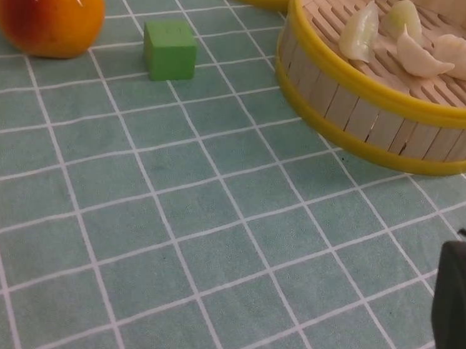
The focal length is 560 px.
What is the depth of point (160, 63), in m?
0.460
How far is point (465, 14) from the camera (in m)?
0.555
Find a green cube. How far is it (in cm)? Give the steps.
Position in the image: (169, 42)
Opposite edges: (170, 20), (170, 79)
Apparent size = 79 − 20 = 59 px
Real size ≈ 5.0 cm
Depth = focal length × real size / apparent size = 560 × 5.0 / 59 = 47.5 cm
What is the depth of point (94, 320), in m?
0.317
